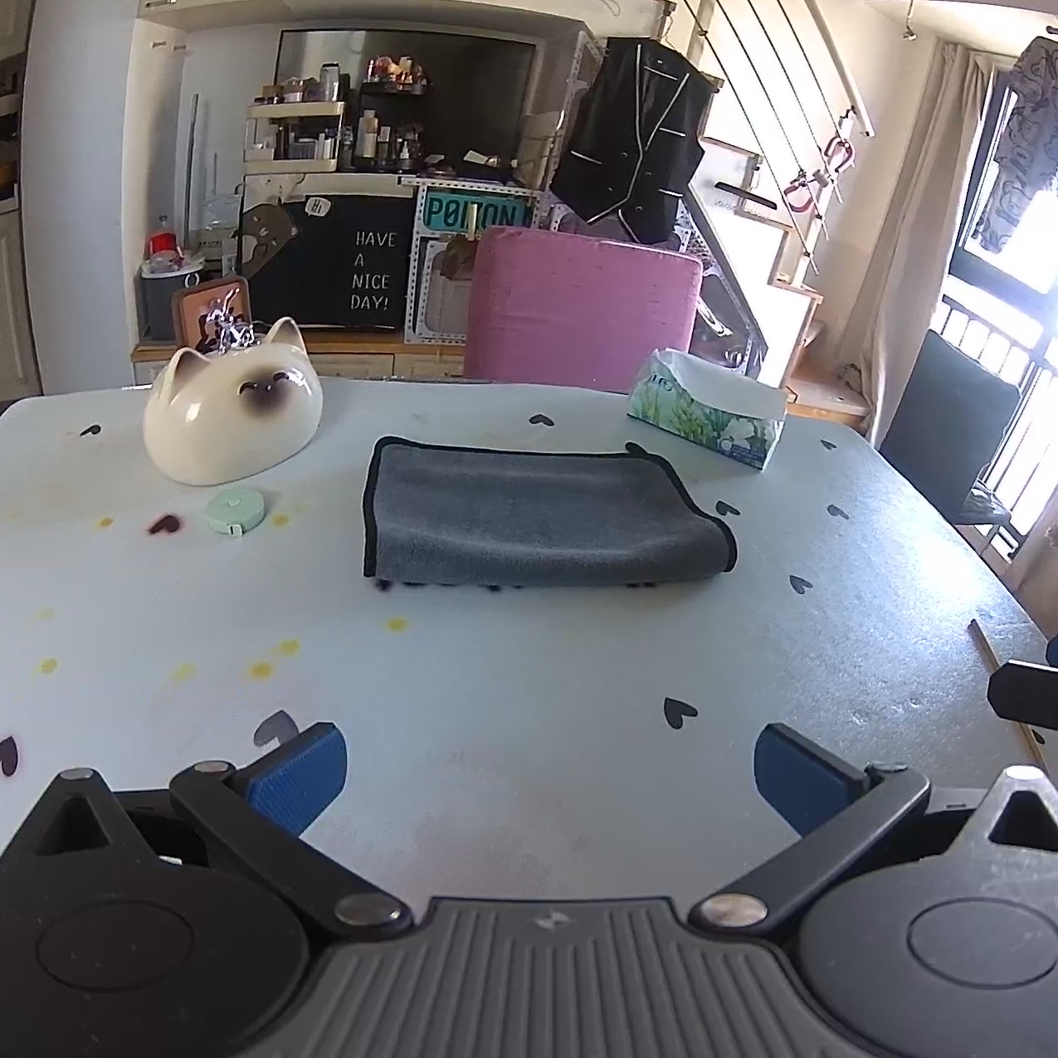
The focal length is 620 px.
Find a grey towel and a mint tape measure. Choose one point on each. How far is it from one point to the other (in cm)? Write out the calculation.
Grey towel: at (536, 519), depth ≈ 50.1 cm
Mint tape measure: at (235, 510), depth ≈ 44.0 cm
Offset in the image plane ≈ 23.6 cm
Depth offset = 50.1 - 44.0 = 6.1 cm
Straight-line distance = √(offset in the image plane² + depth offset²) = √(23.6² + 6.1²) = 24.4 cm
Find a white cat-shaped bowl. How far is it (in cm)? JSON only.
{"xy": [232, 416], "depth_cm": 44.6}
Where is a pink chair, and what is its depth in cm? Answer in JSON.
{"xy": [581, 308], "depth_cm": 176.6}
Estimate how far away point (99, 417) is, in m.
0.522
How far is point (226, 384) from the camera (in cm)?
43.7
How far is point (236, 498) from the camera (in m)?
0.453
